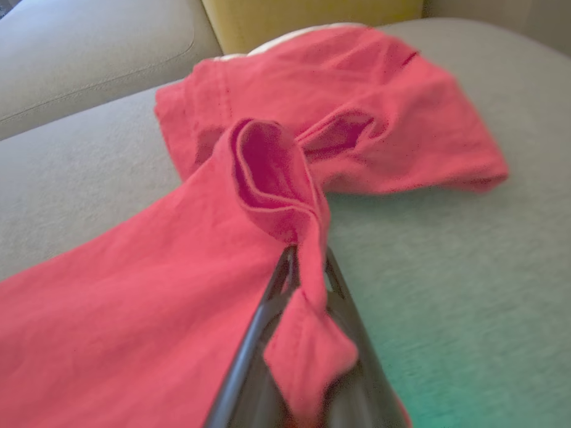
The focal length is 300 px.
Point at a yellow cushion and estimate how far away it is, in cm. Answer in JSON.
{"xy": [255, 10], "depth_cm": 38.9}
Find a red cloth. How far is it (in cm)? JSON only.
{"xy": [94, 343], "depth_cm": 10.9}
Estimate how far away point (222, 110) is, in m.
0.151
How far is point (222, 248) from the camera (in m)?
0.121
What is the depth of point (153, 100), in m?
0.269
